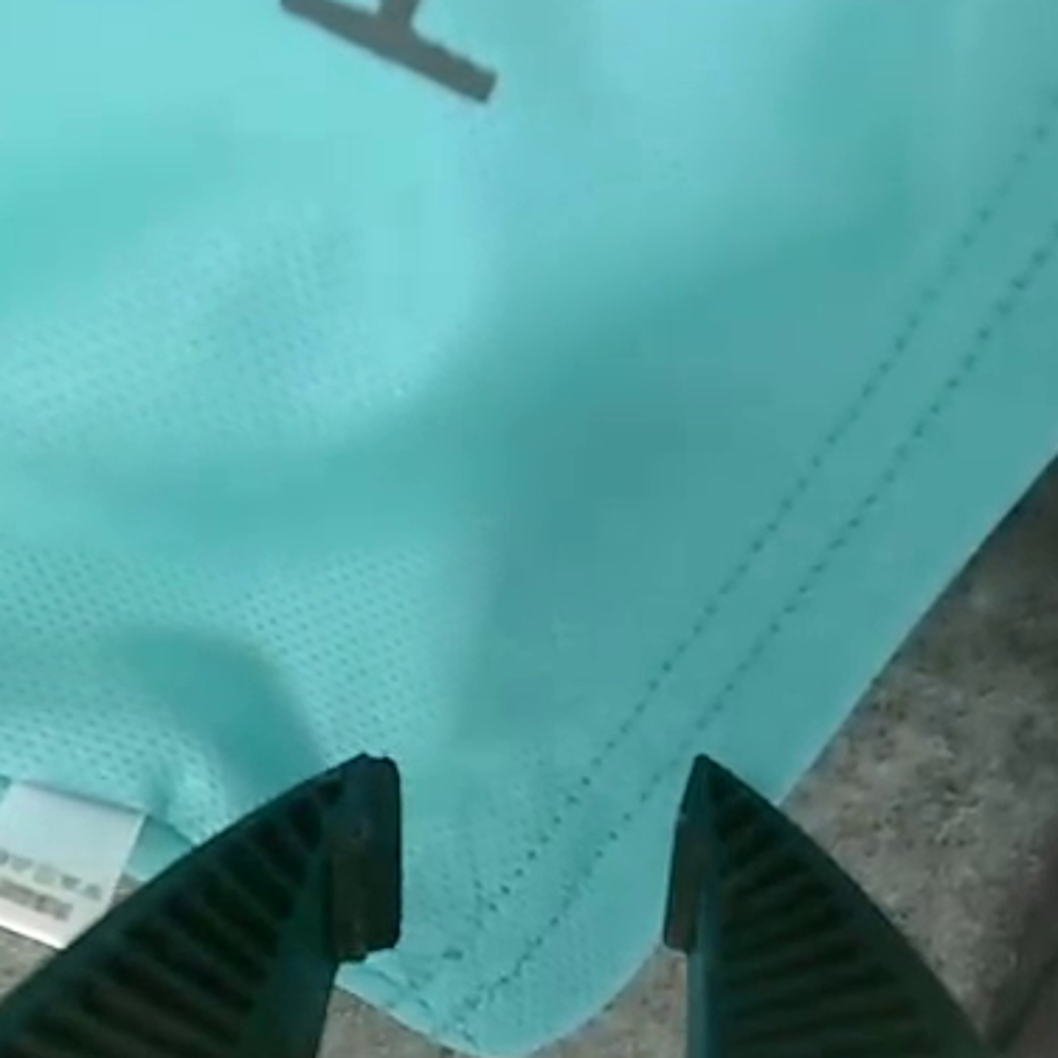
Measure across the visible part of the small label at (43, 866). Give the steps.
Real size: about 1.8 cm
Endpoints: (17, 934), (72, 795)
Size in the image = sqrt((72 - 17)^2 + (934 - 795)^2) = 149 px
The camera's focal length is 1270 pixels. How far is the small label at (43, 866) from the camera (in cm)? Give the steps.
Depth = focal length * real size / size in the image = 1270 * 1.8 / 149 = 15.3 cm
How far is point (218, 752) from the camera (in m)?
0.148
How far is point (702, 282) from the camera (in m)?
0.130
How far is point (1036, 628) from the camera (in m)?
0.144
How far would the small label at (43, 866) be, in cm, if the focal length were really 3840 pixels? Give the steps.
Depth = focal length * real size / size in the image = 3840 * 1.8 / 149 = 46.4 cm
